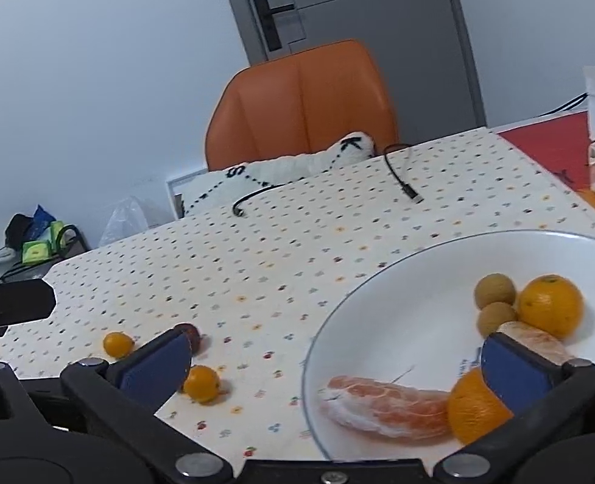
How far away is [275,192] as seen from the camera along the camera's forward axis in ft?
2.041

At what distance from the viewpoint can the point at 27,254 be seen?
1.741 m

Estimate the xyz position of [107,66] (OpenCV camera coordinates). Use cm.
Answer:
(-79.3, -70.8, 165.4)

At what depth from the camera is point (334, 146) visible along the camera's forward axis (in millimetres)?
924

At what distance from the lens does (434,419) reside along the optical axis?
7.54 inches

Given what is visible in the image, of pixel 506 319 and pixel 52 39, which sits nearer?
pixel 506 319

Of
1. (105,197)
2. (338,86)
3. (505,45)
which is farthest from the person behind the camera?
(105,197)

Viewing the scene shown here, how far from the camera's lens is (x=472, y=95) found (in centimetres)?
173.8

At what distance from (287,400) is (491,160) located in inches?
14.69

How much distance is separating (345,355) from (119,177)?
1826mm

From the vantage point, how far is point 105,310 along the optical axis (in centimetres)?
47.0

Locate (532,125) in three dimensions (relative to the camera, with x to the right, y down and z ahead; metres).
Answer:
(0.326, -0.162, 0.560)

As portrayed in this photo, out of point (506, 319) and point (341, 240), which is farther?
point (341, 240)

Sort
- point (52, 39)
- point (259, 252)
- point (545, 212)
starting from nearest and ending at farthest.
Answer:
point (545, 212), point (259, 252), point (52, 39)

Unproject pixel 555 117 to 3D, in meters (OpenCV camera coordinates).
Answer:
(0.366, -0.176, 0.556)

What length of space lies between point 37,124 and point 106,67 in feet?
1.398

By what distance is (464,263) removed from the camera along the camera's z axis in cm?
28.7

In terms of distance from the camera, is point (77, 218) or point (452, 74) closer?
point (452, 74)

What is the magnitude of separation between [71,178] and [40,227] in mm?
269

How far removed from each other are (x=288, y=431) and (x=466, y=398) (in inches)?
4.42

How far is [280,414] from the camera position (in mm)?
263

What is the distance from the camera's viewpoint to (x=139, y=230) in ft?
5.561

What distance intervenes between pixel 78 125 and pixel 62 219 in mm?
456
